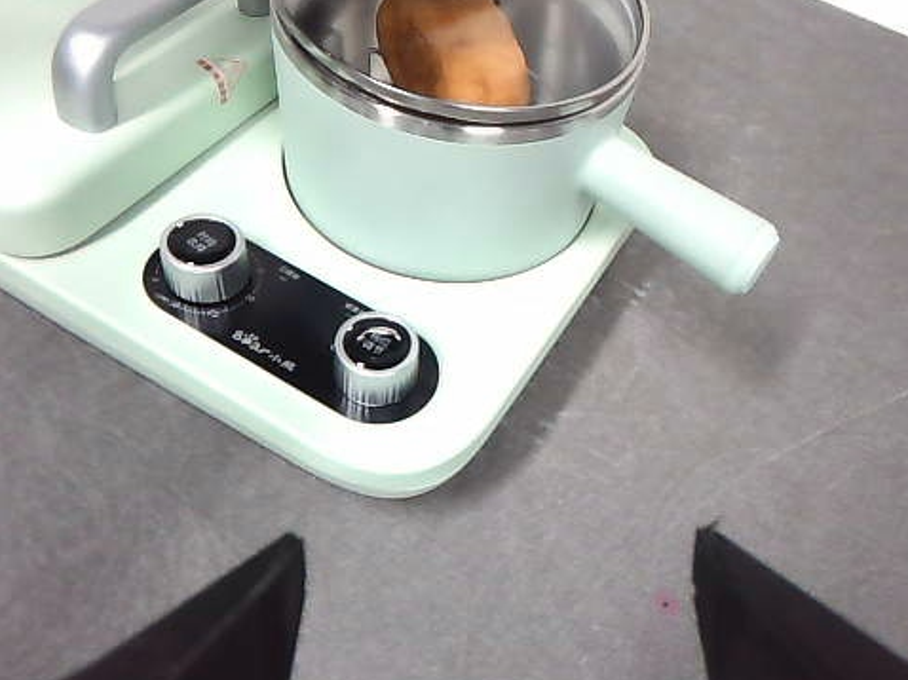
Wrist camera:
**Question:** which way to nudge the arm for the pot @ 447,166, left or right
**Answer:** left

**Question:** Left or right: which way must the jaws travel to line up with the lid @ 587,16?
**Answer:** right

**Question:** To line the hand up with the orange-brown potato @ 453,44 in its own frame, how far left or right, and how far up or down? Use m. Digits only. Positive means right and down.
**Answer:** (-0.019, -0.063)

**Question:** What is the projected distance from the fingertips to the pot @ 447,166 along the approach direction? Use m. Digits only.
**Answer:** 0.228

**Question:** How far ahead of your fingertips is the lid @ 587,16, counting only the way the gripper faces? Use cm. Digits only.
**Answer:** 30.9

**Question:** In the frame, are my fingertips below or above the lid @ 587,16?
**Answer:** below

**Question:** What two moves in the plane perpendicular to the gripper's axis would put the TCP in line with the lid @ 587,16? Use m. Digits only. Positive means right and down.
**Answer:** (0.040, -0.074)

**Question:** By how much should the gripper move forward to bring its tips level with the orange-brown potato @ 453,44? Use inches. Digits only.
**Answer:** 10.8

